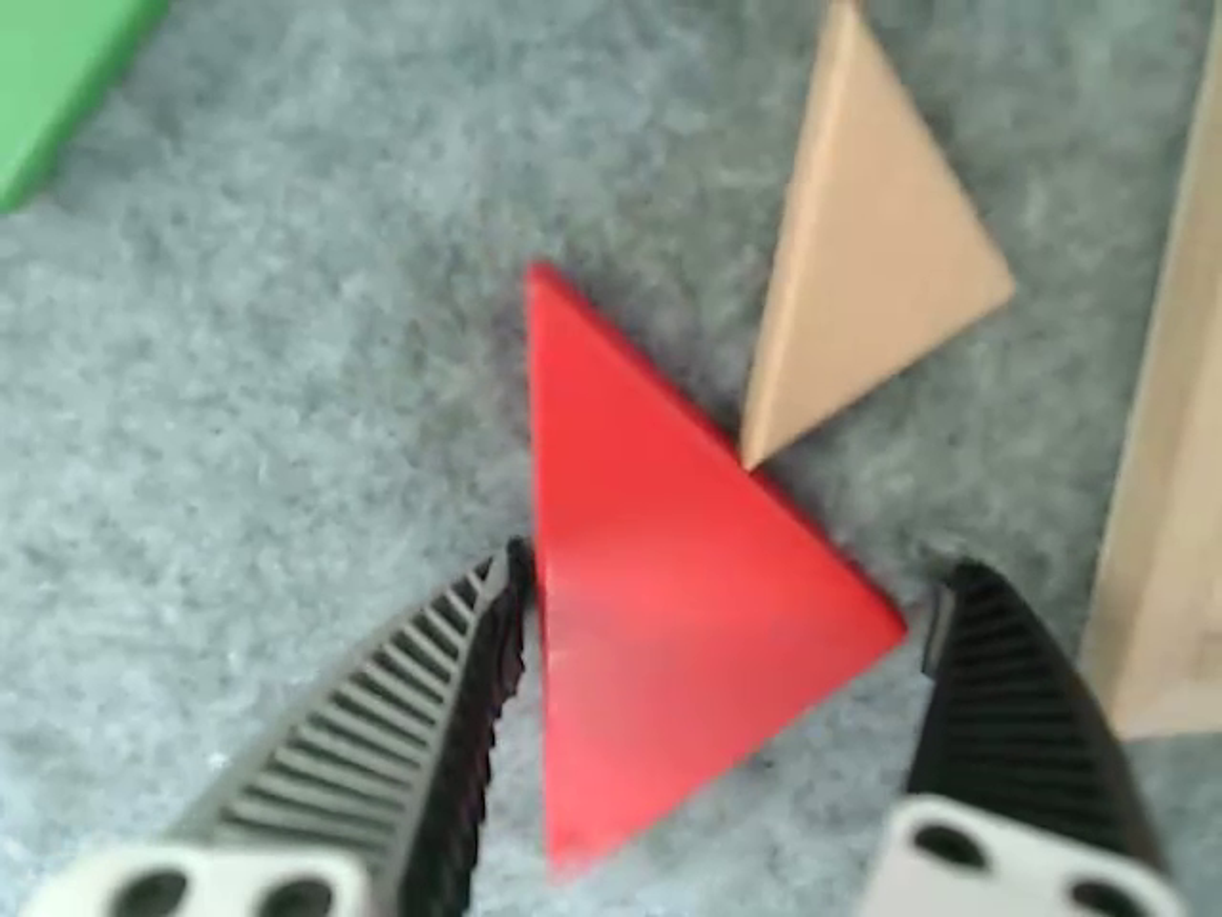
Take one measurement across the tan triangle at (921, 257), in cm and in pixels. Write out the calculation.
Actual span ≈ 2.4 cm
Opposite edges: (779, 229), (1011, 275)
Span in pixels = √((1011 - 779)² + (275 - 229)²) = 237 px
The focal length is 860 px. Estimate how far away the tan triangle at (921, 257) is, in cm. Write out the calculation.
Depth = focal length · actual span / span in pixels = 860 · 2.4 / 237 = 8.7 cm
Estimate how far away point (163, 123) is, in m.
0.087
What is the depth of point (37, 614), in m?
0.120
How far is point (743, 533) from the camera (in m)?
0.108
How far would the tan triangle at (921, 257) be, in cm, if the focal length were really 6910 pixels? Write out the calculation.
Depth = focal length · actual span / span in pixels = 6910 · 2.4 / 237 = 70.0 cm
